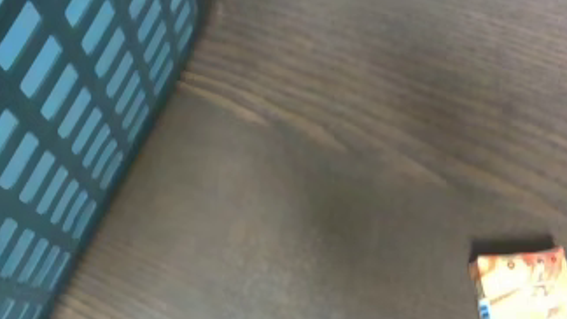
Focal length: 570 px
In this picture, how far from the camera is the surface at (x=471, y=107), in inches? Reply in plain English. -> From where the picture was taken, the surface at (x=471, y=107) is about 16.8 in away.
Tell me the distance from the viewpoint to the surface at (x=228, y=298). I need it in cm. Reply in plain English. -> Along the camera's viewing axis, the surface at (x=228, y=298) is 37.8 cm out.
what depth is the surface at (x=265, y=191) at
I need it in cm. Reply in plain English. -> From where the picture was taken, the surface at (x=265, y=191) is about 40.5 cm away.
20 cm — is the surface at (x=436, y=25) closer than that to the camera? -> No.
